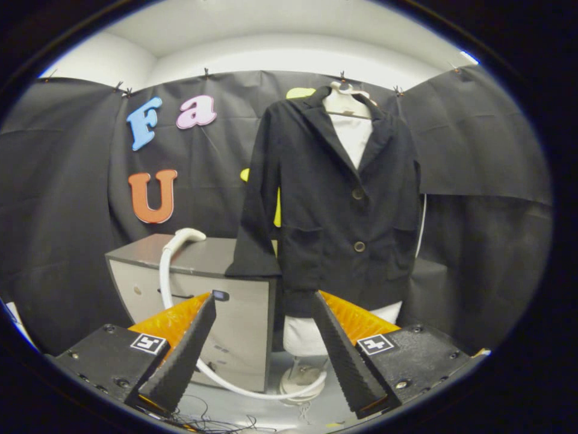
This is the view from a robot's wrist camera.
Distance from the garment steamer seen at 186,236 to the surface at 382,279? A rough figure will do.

It's about 58 centimetres.

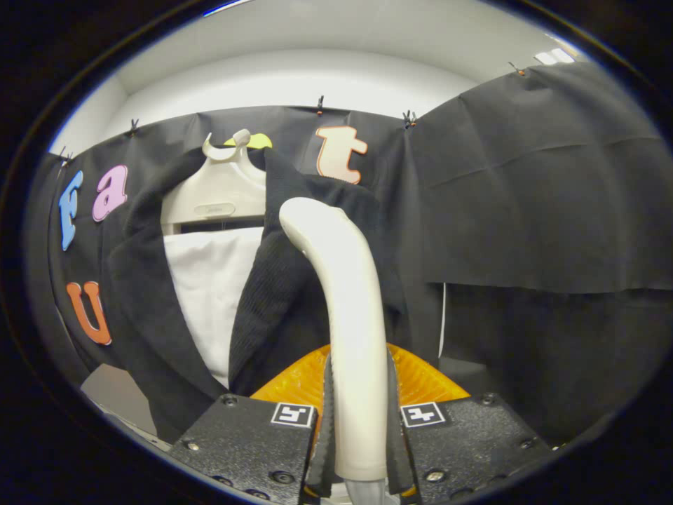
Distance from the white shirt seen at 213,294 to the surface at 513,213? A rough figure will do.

It's about 60 centimetres.

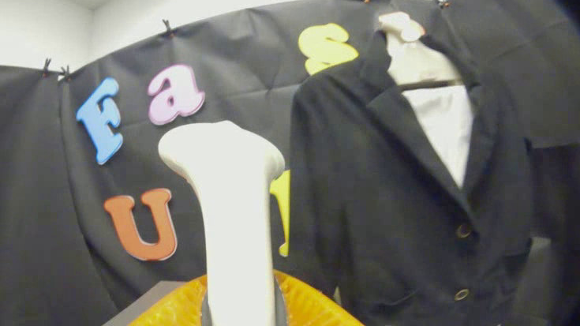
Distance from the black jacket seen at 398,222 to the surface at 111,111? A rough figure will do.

It's about 91 centimetres.

